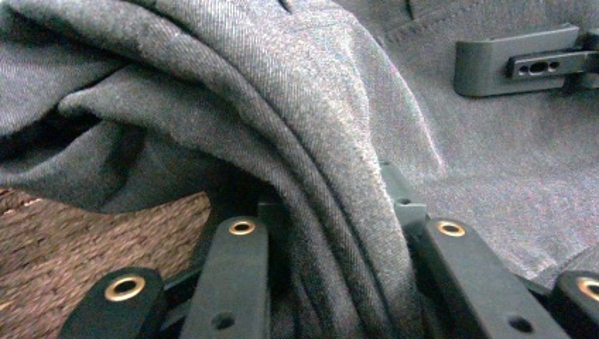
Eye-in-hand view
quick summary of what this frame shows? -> A close-up of grey denim-like cloth at a dark gripper, with a brown textured surface at the lower left.
Would you say pixel [102, 270] is behind pixel [338, 141], depth-wise, from the camera's view? -> yep
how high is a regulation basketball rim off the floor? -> 10 feet, about 3.05 m
Of the two, pixel [170, 180] and pixel [293, 113], which is closest to the camera? -> pixel [293, 113]
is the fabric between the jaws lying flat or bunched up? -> It's bunched up into thick folds.
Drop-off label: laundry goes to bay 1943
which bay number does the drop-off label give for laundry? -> The label says bay 1943.
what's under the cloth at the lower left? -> a brown textured surface
What's the depth of the grey cloth @ [332, 175] in this frame in m? Digits only. -> 0.063
